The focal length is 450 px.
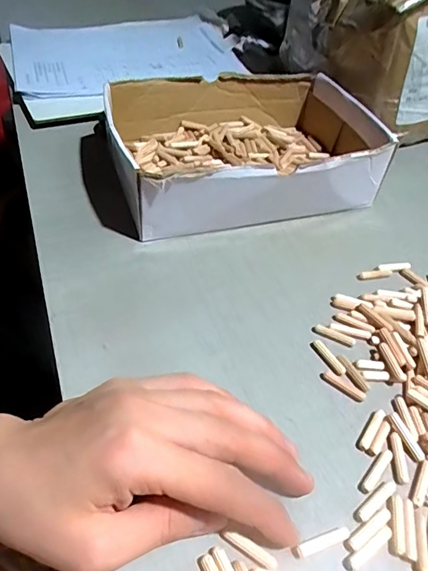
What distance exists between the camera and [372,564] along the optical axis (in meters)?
0.223

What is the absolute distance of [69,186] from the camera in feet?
1.364

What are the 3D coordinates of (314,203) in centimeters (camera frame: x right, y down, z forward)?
(9.0, -7.3, 40.1)

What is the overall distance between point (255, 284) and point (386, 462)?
15.2 centimetres

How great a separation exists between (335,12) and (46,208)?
345 mm

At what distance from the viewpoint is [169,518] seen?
207 millimetres

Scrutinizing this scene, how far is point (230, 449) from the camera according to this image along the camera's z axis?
0.221 metres

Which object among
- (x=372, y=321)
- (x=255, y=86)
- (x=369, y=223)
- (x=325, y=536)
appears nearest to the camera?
(x=325, y=536)

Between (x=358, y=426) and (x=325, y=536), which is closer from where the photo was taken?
(x=325, y=536)

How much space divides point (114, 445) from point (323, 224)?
0.290 meters

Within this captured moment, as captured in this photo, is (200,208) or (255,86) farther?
(255,86)

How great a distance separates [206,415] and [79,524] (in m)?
0.074

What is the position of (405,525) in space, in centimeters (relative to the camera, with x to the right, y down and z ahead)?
(10.0, 12.4, 23.3)

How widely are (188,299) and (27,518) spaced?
0.571 feet

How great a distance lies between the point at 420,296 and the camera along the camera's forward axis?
13.28 inches

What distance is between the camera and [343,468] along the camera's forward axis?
25.5 centimetres

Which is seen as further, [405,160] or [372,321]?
[405,160]

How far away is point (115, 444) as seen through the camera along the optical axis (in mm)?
192

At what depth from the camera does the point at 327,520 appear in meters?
0.233

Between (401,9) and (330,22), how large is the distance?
0.075m

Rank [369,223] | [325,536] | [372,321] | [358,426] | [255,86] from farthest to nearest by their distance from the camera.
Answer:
[255,86] → [369,223] → [372,321] → [358,426] → [325,536]

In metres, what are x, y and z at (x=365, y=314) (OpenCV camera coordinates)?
(0.111, 0.021, 0.331)

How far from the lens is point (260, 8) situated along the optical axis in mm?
664
